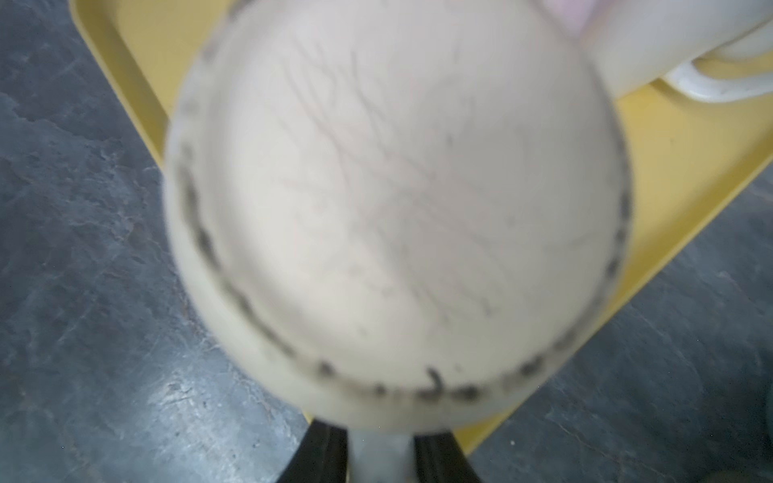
Suppose the mug at (645, 39) were carried across to the other side of the gripper. Would the gripper then be to the left of it, as the camera sees it?
Answer: No.
In a horizontally flipped, selfie-style version of this photo, is the yellow tray at (146, 44) on the right or left?
Answer: Right.
To approach the mug at (645, 39), should a gripper at the image's centre head left or right in the picture?
Answer: Right.
